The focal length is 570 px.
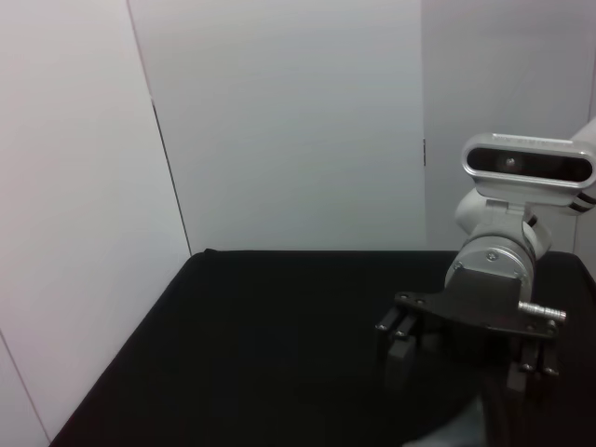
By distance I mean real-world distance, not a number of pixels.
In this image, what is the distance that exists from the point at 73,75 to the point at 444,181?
0.52 metres

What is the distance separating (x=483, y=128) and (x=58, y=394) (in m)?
0.63

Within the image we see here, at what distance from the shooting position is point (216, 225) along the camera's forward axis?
35.94 inches

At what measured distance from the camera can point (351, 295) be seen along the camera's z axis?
78.1cm

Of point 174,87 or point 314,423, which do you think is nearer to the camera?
point 314,423

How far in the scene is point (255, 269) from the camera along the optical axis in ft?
2.86

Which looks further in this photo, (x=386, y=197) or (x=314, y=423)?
(x=386, y=197)

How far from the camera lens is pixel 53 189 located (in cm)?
63.0

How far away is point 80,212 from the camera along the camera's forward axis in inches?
26.48

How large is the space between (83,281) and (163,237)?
7.62 inches

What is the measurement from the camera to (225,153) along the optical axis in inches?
33.61

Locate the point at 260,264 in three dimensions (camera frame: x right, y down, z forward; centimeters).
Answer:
(-4.9, 6.1, 88.2)

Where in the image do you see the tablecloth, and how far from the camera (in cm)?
(262,345), 71.0 cm

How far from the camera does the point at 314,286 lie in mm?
812

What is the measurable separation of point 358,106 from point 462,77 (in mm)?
140

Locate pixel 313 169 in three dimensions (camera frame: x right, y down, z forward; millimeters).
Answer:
(32, -84, 846)

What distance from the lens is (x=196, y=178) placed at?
87.9 centimetres
